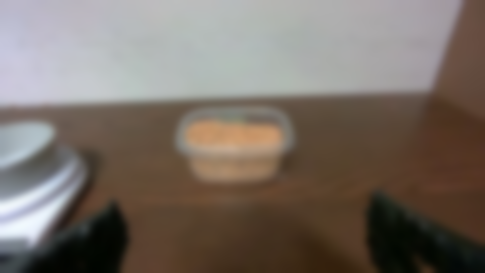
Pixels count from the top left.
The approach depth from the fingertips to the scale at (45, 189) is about 167 millimetres.
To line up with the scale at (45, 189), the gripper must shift left.
